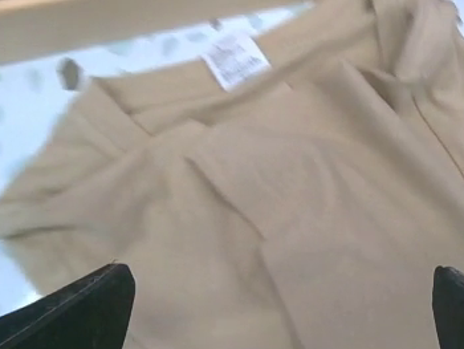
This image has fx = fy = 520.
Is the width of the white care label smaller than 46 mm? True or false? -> True.
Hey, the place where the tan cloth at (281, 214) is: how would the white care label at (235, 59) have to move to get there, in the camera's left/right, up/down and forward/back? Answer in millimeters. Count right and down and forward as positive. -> 29, 92, -15
